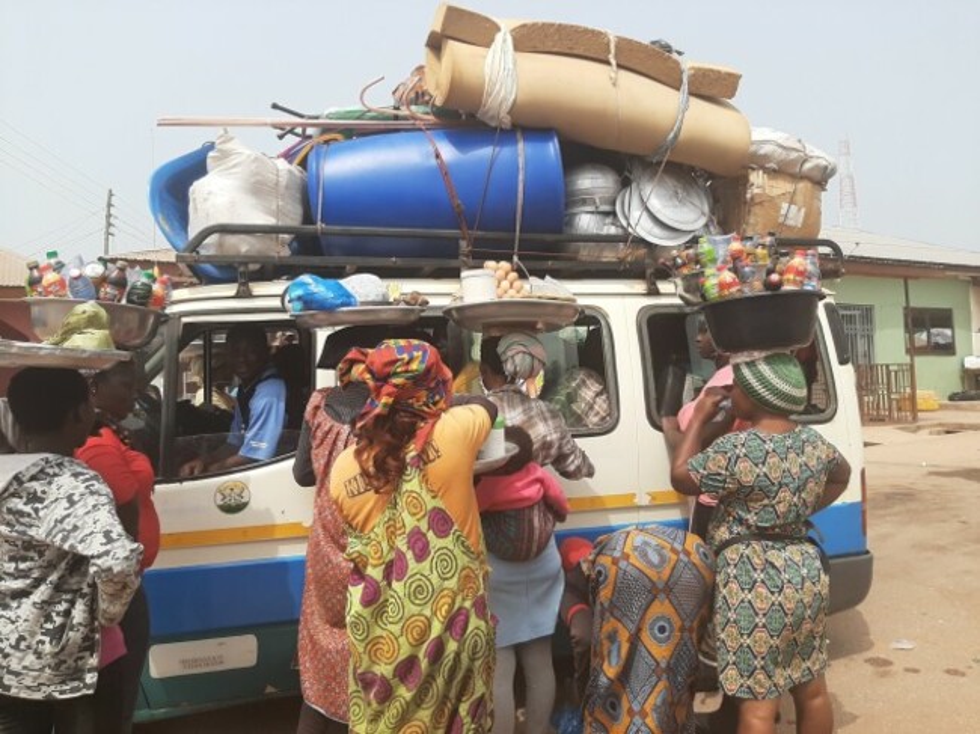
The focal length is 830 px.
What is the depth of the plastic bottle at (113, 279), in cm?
342.2
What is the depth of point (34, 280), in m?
3.443
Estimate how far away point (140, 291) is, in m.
3.404
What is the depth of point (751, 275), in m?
3.111
